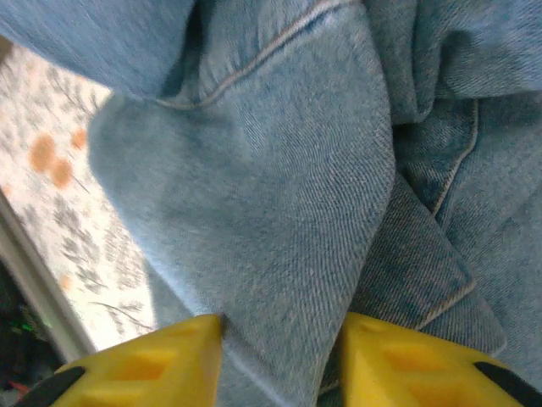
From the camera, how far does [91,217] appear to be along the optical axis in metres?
0.297

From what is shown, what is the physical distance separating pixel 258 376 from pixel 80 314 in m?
0.269

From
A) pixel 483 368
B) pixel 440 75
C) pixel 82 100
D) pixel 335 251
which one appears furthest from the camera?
pixel 82 100

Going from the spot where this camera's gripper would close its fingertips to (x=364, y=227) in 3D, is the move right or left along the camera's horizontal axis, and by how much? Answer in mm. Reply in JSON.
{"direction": "right", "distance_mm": 22}

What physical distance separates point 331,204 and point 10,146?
41.2 cm

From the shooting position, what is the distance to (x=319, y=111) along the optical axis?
96 mm

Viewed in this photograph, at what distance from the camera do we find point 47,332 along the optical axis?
30.3cm

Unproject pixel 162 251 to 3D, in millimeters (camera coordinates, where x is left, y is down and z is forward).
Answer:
(41, 18, 122)

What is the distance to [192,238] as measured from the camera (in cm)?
11.4

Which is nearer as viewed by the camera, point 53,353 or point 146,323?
point 146,323

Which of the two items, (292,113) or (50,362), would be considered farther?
(50,362)

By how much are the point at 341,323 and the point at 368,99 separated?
0.058m

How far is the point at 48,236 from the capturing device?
0.317 m

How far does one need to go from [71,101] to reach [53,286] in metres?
0.181

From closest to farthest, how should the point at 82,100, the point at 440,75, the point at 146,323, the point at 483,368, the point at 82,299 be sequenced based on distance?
the point at 483,368, the point at 440,75, the point at 146,323, the point at 82,299, the point at 82,100

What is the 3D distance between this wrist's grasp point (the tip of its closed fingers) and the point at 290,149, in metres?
0.054

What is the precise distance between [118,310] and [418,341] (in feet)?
0.860

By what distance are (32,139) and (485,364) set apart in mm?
420

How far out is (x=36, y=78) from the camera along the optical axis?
0.355 meters

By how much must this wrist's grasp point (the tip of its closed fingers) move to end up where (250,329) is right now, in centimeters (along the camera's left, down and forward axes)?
(0.7, -0.2, -0.6)

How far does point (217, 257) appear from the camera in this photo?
0.104 metres

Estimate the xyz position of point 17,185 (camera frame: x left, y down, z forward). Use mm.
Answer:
(271, -19, 346)

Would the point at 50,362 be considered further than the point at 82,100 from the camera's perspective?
No

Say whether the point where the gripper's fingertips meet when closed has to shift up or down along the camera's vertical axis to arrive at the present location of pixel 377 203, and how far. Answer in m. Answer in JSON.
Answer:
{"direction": "up", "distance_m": 0.036}

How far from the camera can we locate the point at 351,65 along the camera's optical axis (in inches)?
3.47

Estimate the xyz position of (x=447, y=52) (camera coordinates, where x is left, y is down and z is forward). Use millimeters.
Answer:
(-54, -47, 102)

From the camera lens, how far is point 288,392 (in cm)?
8.0
